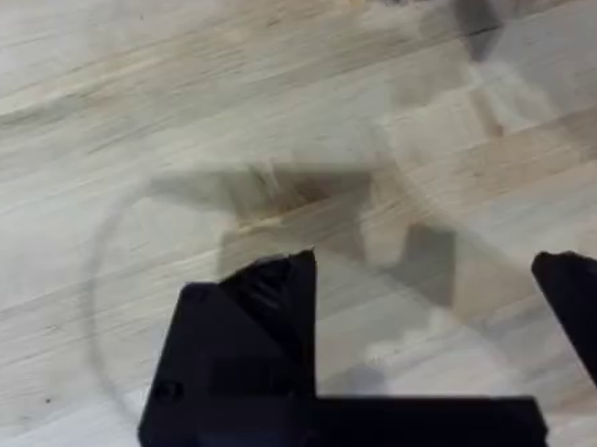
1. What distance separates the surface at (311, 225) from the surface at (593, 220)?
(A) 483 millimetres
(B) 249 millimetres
(B)
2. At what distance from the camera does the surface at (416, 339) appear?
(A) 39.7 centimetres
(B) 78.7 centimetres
(A)
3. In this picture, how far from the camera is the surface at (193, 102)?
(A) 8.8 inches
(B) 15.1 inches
(B)
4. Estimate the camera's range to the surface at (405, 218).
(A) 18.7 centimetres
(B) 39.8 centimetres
(B)
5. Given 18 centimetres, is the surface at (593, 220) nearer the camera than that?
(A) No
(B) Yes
(A)
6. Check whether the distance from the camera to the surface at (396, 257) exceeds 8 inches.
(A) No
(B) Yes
(B)
